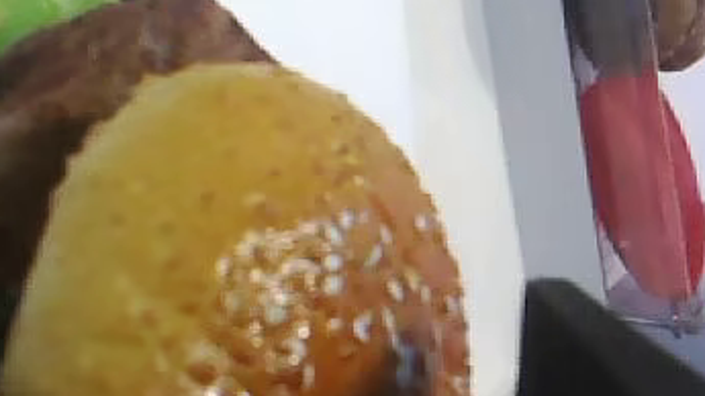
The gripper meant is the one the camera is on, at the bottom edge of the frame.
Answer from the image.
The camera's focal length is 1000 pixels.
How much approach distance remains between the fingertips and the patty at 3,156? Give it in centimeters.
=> Depth-wise, along the approach, the patty at 3,156 lies in front of the fingers by 1.5 centimeters.
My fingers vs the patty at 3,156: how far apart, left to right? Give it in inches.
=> Measured sideways from the fingers, the position of the patty at 3,156 is 1.3 inches left.
